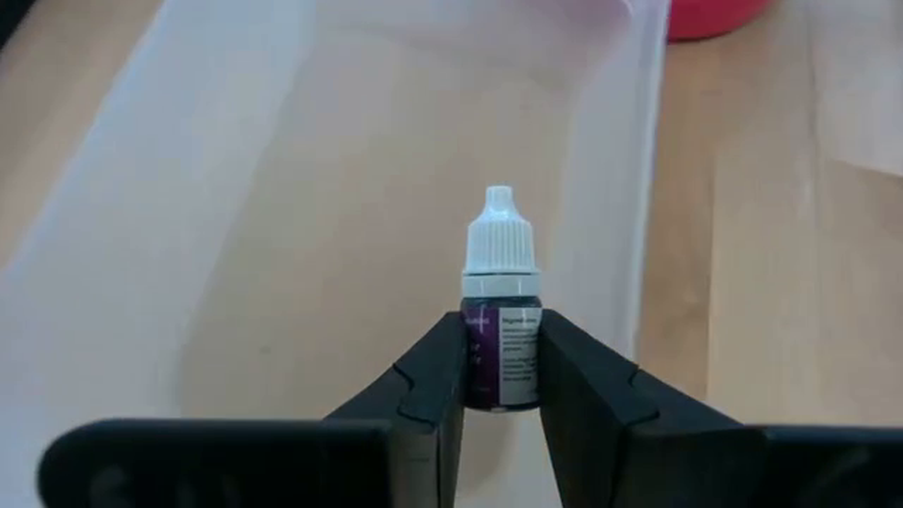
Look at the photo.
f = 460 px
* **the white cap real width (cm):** 1.5
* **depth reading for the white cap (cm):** 9.8
